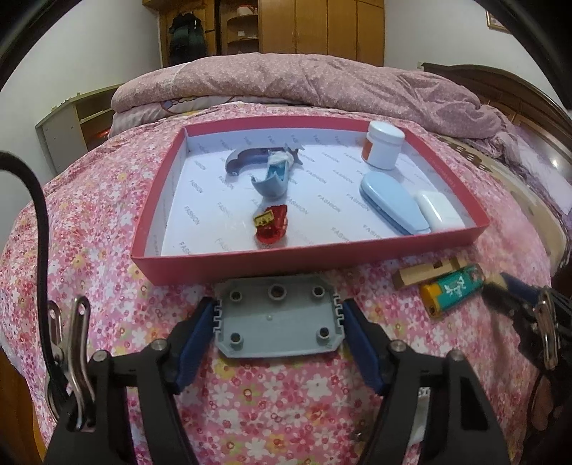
Compare the depth of the red box seen at (250, 266) and the surface at (458, 216); which is closer to the camera?
[a] the red box seen at (250, 266)
[b] the surface at (458, 216)
Answer: [a]
Which is the more faraway one, the floral bedspread seen at (286, 411) or the surface at (210, 231)?
[a] the surface at (210, 231)
[b] the floral bedspread seen at (286, 411)
Answer: [a]
Estimate, in the real 3D scene, the distance from the floral bedspread seen at (286, 411) to the red box seen at (250, 266).
[a] 5.3 cm
[b] 3.5 cm
[c] 7.9 cm
Answer: [c]
Depth reading at the surface at (322, 308)?
[a] 7.9 cm
[b] 11.2 cm
Answer: [b]
distance from camera to the surface at (137, 348)?
[a] 9.8 cm
[b] 6.4 cm
Answer: [a]
Estimate depth: the surface at (221, 249).
[a] 5.2 cm
[b] 3.1 cm
[c] 8.5 cm
[d] 14.1 cm
Answer: [d]
Estimate depth: the surface at (432, 200).
[a] 25.3 cm
[b] 15.4 cm
[c] 67.8 cm
[d] 41.4 cm
Answer: [b]
